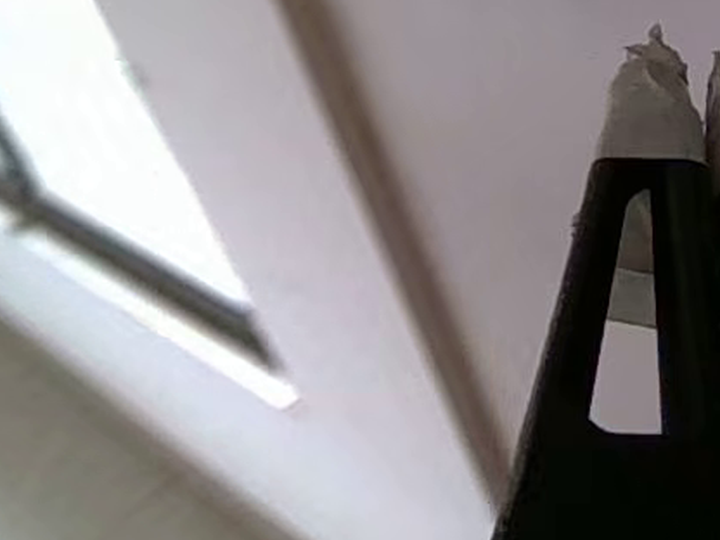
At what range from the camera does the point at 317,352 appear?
4.508 ft

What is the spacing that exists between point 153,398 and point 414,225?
1354 mm

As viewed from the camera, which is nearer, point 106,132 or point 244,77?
point 244,77

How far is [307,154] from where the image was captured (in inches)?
41.85

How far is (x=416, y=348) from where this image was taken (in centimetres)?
114.7

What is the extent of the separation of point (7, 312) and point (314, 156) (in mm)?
2257

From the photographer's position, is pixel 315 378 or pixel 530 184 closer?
pixel 530 184

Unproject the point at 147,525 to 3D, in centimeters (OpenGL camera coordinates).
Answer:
(-39.4, -49.1, -242.0)

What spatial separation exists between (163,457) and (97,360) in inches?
9.69

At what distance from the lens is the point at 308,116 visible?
1.014m

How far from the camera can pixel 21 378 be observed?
3033mm

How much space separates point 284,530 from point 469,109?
1375mm

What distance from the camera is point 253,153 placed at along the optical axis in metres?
1.161

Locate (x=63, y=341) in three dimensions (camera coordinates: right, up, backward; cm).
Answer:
(-62.6, -14.6, -269.9)

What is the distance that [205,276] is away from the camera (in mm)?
1870

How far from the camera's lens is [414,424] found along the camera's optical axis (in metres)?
1.274

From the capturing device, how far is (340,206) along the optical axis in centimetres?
107.2

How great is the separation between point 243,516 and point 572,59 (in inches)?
66.95

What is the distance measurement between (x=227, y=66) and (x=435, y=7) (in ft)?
1.060

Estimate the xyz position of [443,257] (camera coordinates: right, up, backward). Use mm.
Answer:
(79, 12, -1049)
